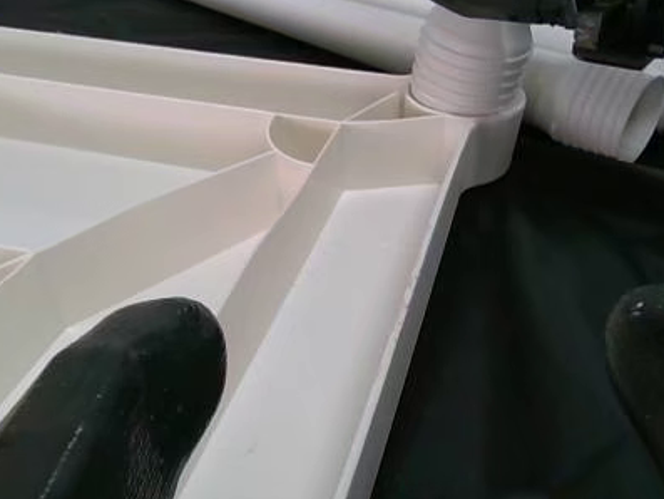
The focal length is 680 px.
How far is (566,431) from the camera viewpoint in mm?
200

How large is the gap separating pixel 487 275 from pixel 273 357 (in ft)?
0.311

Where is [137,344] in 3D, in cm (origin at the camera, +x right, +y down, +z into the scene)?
(-2.2, 1.1, 7.8)

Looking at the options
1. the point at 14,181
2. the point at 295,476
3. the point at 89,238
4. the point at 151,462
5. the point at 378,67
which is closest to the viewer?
the point at 151,462

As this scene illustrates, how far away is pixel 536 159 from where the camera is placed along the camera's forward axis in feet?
1.061

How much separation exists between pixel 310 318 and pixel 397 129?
9.6 centimetres

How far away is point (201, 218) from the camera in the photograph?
0.815 feet

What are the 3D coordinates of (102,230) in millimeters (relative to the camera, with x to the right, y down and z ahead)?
(-74, -6, 224)

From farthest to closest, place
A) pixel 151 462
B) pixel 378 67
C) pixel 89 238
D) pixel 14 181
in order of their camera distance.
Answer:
pixel 378 67, pixel 14 181, pixel 89 238, pixel 151 462

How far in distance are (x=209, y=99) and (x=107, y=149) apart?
5.2 centimetres

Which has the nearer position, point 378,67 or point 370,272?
point 370,272

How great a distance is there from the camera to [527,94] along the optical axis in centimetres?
32.9

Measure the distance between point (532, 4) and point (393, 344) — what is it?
13.1cm

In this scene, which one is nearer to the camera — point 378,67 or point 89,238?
point 89,238

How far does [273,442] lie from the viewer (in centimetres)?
18.3

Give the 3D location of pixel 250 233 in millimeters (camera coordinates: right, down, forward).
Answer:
(-31, -6, 260)

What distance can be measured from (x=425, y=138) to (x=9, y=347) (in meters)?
0.171

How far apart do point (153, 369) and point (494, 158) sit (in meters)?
0.242

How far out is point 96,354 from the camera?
2.96 inches

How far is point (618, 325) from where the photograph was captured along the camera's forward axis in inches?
3.79

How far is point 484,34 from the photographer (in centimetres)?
26.3

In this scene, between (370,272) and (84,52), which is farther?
(84,52)

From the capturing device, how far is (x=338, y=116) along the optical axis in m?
0.312
